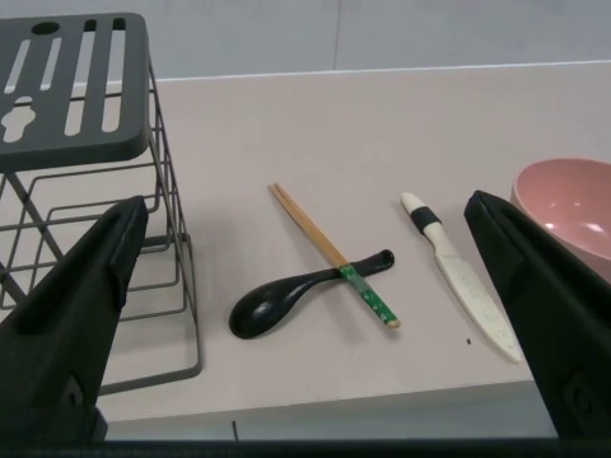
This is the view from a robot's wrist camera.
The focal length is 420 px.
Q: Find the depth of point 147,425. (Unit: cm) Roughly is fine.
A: 28 centimeters
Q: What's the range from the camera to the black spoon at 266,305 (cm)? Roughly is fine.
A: 32 centimeters
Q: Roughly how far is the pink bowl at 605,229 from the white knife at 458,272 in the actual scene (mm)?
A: 156 millimeters
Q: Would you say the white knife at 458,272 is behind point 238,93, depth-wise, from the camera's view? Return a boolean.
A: False
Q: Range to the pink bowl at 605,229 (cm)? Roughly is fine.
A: 41 centimeters
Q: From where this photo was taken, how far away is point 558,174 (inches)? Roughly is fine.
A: 16 inches
